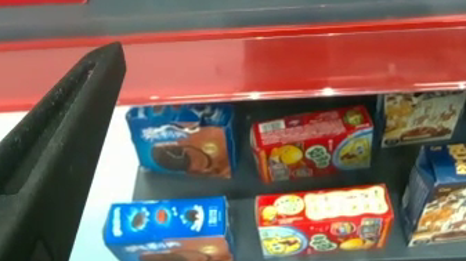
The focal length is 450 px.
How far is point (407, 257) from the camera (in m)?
0.498
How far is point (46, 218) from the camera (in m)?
0.082
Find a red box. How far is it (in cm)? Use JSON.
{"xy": [321, 221], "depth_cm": 45.7}
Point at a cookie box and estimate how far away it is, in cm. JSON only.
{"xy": [314, 144], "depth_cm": 52.3}
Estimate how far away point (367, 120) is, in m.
0.524
